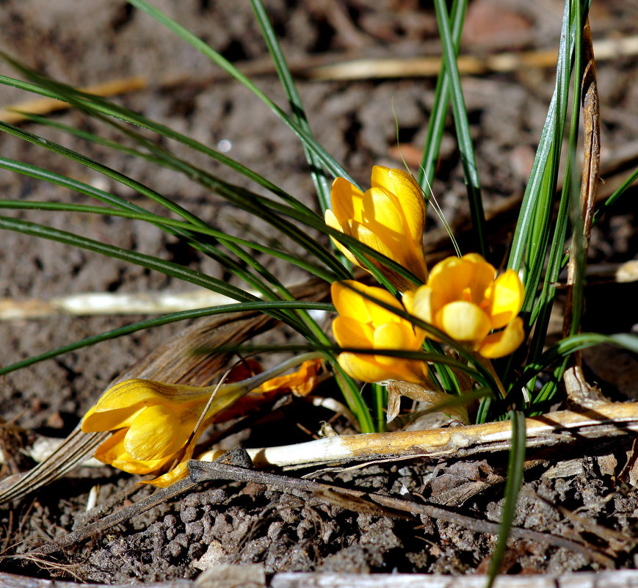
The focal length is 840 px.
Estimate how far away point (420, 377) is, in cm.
22.3
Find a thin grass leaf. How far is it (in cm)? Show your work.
Position in the image: (366, 351)
Edges: (199, 349), (485, 371)
Span in pixels = sqrt((485 - 199)^2 + (371 - 349)^2) = 287 px
Actual span: about 6.9 cm
Distance from the camera = focal length * actual span / span in pixels = 840 * 6.9 / 287 = 20.2 cm
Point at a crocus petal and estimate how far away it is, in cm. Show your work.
Position in the image: (394, 230)
Edges: (368, 190), (426, 279)
Span in pixels = sqrt((426 - 368)^2 + (279 - 190)^2) = 106 px
Actual span: about 2.9 cm
Distance from the camera = focal length * actual span / span in pixels = 840 * 2.9 / 106 = 23.0 cm
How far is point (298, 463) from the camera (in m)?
0.26
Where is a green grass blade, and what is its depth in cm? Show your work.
Position in the image: (509, 491)
Edges: (490, 586), (521, 413)
Span in pixels = sqrt((521 - 490)^2 + (586 - 413)^2) = 176 px
Actual span: about 4.1 cm
Distance from the camera = focal length * actual span / span in pixels = 840 * 4.1 / 176 = 19.6 cm
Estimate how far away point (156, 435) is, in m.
0.24
